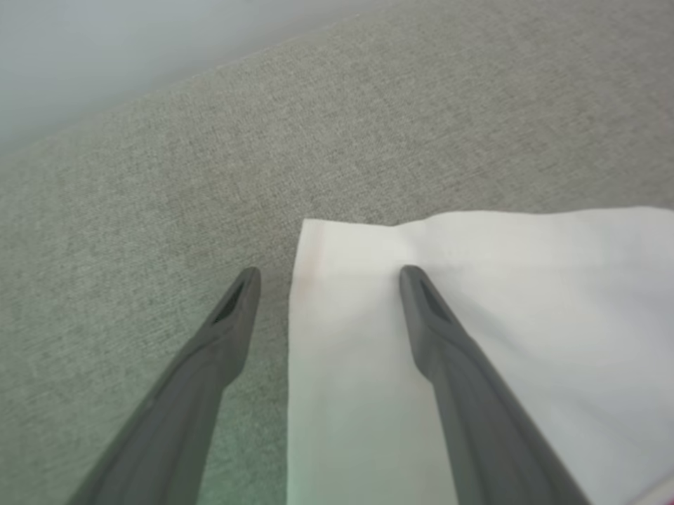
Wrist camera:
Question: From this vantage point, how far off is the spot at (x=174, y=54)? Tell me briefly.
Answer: Measured from the camera, the spot at (x=174, y=54) is 248 mm away.

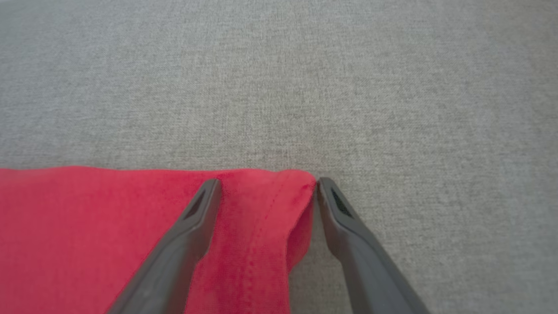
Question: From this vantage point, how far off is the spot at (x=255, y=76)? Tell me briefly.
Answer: Measured from the camera, the spot at (x=255, y=76) is 133 mm away.

